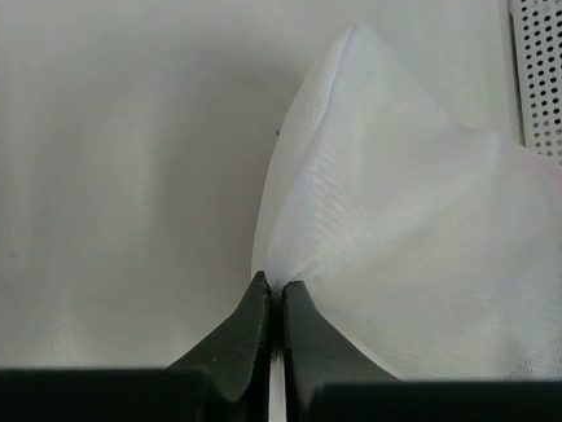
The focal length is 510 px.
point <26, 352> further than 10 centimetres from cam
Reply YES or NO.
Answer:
YES
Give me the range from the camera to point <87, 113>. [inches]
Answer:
roughly 7.2 inches
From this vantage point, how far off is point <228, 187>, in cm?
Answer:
roughly 23.3 centimetres
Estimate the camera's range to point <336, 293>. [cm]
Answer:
roughly 16.3 centimetres
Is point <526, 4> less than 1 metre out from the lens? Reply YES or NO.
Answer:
YES
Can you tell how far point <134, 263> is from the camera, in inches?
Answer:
roughly 7.6 inches
